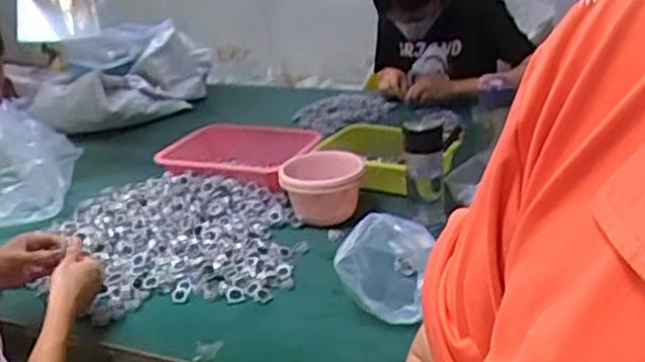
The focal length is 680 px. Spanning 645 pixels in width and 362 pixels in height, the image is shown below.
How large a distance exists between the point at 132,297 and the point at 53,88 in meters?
0.628

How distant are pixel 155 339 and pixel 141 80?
641 millimetres

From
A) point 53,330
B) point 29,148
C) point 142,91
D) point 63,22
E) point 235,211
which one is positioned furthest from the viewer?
point 142,91

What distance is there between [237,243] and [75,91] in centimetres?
56.6

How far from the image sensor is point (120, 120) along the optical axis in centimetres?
145.2

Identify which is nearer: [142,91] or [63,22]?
[63,22]

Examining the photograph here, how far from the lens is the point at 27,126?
4.527ft

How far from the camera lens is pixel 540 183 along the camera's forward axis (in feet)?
0.768

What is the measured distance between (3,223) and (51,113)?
30.7cm

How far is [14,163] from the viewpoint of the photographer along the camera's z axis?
1.278 m

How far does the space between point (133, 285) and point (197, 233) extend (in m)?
0.132

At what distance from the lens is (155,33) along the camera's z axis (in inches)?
49.21

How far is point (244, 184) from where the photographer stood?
3.779 feet

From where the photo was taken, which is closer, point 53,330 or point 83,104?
point 53,330

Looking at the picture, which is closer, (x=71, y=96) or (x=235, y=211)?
(x=235, y=211)

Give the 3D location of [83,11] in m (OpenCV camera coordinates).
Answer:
(-0.329, -0.233, 0.941)

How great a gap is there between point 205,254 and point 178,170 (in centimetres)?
22.2

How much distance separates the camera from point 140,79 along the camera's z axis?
1365mm

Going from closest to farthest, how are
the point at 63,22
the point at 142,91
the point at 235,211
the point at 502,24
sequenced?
the point at 63,22 < the point at 235,211 < the point at 142,91 < the point at 502,24

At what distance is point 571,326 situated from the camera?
20.1 centimetres

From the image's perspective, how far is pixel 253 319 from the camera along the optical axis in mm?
917

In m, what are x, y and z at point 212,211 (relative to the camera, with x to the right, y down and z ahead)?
(-0.179, 0.050, 1.117)

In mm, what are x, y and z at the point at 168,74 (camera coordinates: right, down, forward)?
(-313, -216, 1386)
